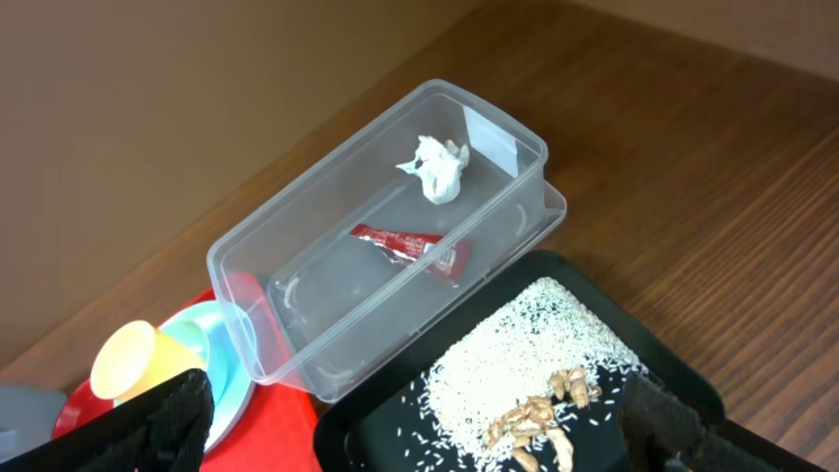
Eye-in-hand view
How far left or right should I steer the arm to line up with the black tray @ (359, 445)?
Left: 51 mm
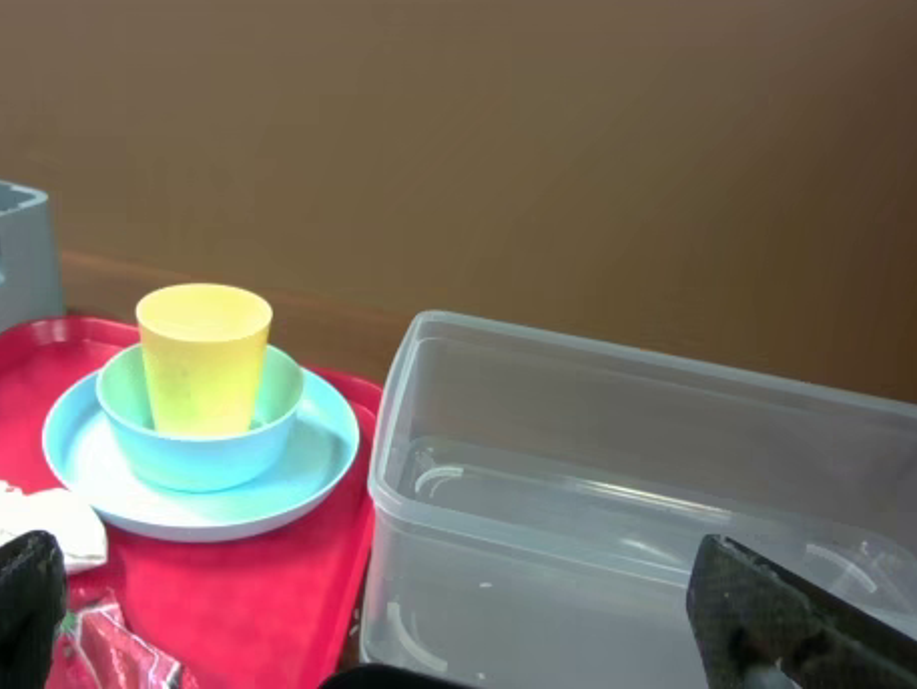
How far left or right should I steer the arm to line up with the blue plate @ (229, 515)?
Left: 79 mm
